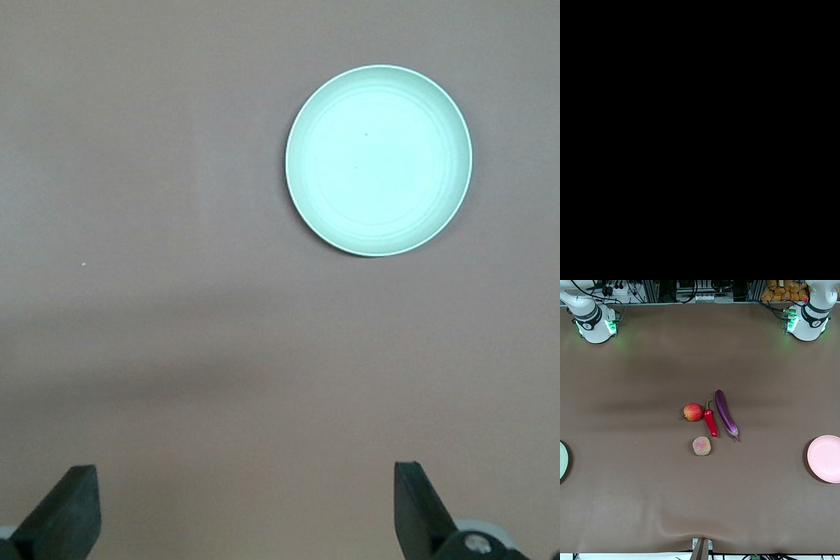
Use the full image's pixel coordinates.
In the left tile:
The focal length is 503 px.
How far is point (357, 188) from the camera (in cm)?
62.1
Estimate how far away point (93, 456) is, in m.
0.672
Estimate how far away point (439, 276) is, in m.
0.639
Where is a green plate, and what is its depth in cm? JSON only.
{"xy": [379, 159], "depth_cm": 61.7}
